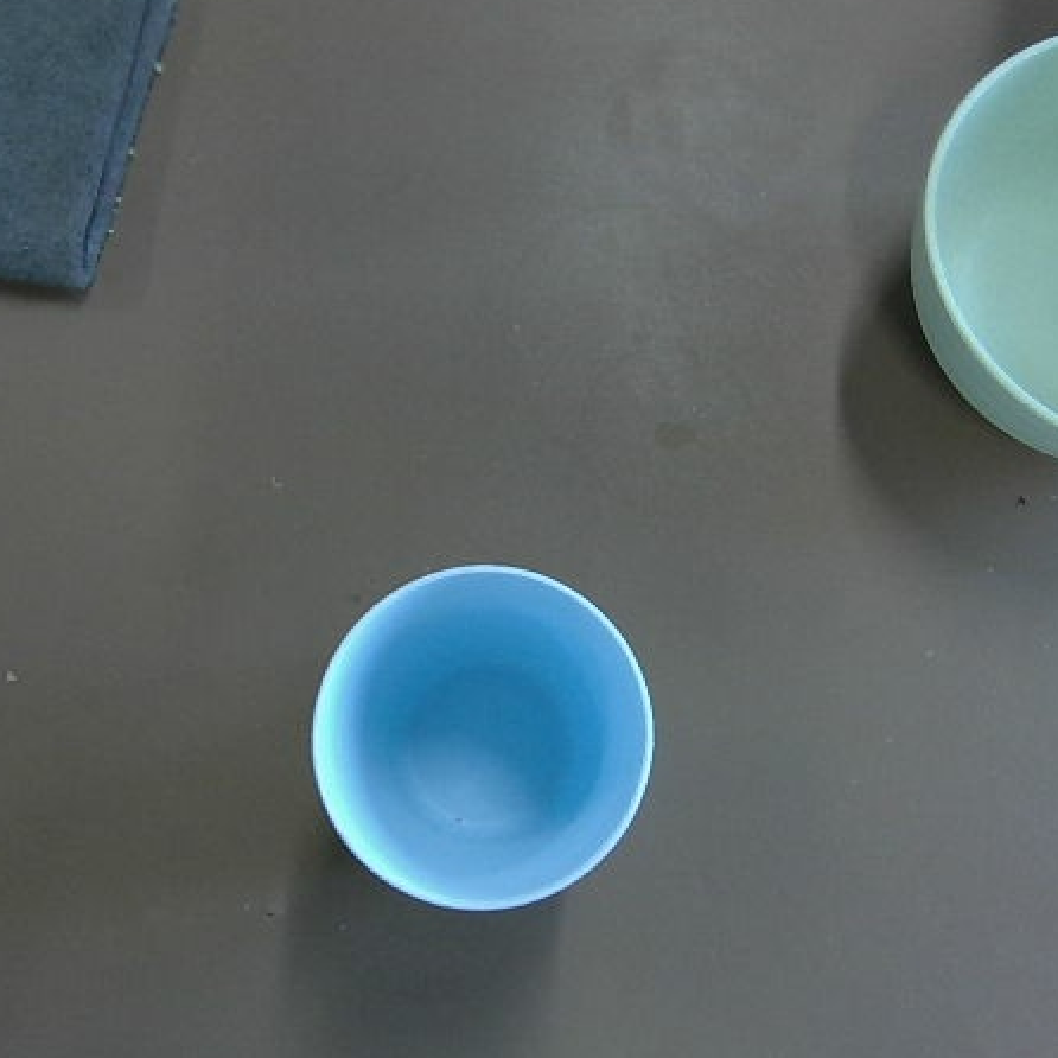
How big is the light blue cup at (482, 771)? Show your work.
Real size ~ 7.7 cm
Edge pixels: (482, 565), (482, 912)
Size in the image = 912 - 565 = 347 px
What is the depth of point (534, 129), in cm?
37.3
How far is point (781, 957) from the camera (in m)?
0.316
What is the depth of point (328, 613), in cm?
33.7
